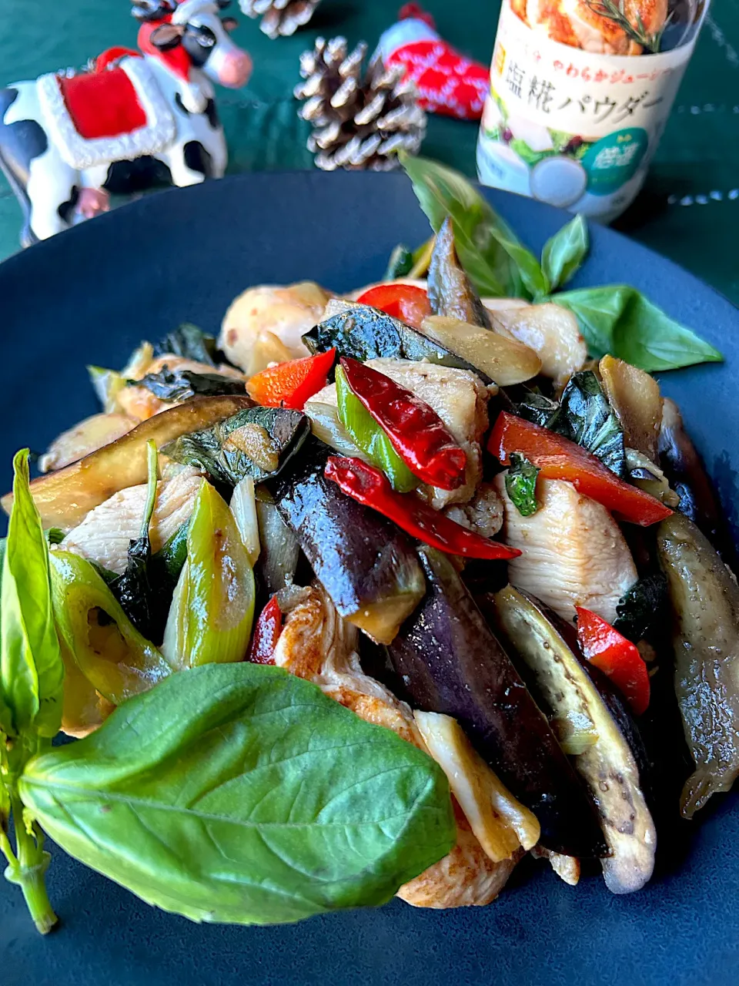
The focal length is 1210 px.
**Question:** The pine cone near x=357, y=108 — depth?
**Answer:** 0.415 metres.

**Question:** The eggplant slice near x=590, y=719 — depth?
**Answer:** 0.244 metres.

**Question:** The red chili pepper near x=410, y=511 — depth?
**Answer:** 0.240 metres.

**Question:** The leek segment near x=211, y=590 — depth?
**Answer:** 0.241 metres.

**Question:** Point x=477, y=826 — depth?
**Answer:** 0.232 metres.

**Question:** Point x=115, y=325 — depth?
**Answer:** 0.336 metres.

